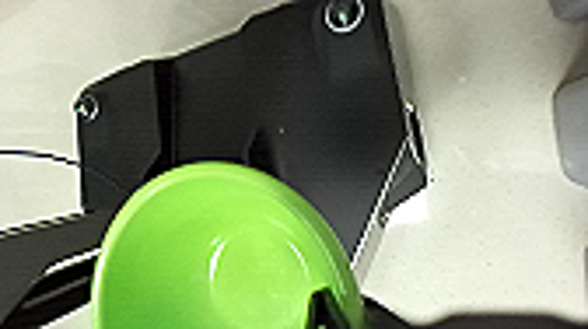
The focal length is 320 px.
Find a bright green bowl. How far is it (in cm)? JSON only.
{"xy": [222, 250], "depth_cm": 17.1}
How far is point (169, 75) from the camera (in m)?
0.621
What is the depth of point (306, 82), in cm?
47.2
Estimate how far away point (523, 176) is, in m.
0.632
